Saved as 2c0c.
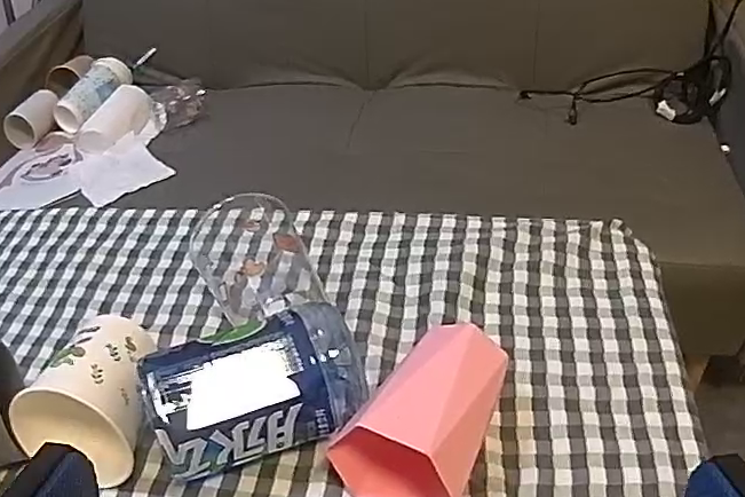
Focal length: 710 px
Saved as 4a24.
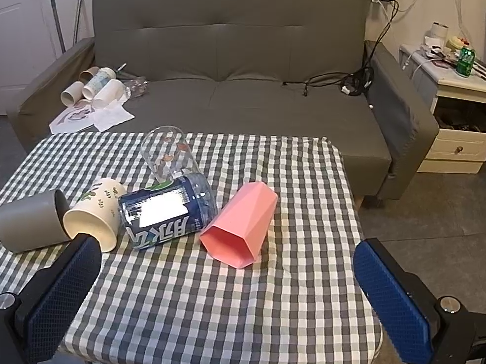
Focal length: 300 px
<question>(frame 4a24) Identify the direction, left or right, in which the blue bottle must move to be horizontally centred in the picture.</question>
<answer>Right.</answer>
